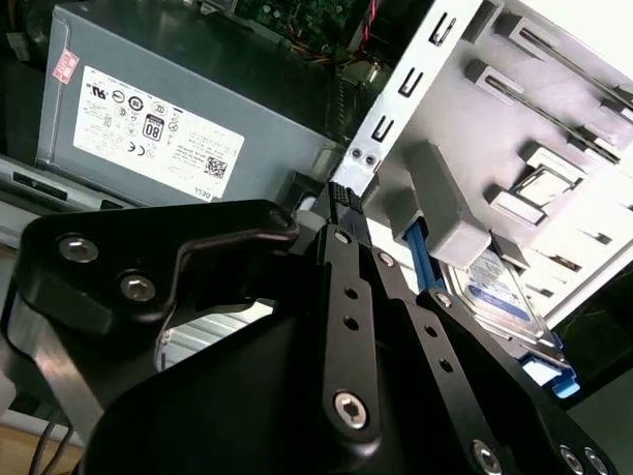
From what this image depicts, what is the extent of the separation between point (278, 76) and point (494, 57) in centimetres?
18.1

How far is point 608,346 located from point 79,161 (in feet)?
6.335

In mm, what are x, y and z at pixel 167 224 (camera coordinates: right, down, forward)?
(-33, -3, 90)

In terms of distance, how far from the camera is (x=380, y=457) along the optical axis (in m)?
0.067

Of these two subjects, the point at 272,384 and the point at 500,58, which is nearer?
the point at 272,384

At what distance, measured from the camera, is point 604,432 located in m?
1.613

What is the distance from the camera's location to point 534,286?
1.458ft

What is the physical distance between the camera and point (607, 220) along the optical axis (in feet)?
1.301

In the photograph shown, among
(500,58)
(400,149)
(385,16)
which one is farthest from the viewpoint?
(400,149)

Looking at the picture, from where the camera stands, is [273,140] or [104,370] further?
[273,140]

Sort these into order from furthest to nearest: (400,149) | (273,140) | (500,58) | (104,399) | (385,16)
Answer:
(400,149) > (500,58) > (273,140) > (385,16) > (104,399)

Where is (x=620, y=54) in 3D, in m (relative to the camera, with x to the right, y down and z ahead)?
(0.236, -0.142, 0.314)

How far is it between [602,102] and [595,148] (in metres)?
0.038

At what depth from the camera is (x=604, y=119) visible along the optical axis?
0.335 metres

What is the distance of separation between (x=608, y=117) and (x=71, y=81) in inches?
15.11

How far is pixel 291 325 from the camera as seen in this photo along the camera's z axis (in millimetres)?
88

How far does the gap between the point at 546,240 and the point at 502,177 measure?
3.86 inches

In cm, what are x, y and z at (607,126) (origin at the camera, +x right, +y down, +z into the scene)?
(24.3, -9.2, 33.7)

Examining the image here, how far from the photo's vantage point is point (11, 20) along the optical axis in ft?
0.984

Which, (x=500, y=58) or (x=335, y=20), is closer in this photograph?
(x=335, y=20)

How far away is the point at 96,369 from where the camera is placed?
0.066m

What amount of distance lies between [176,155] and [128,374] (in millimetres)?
155

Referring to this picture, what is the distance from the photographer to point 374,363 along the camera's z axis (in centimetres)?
7.7
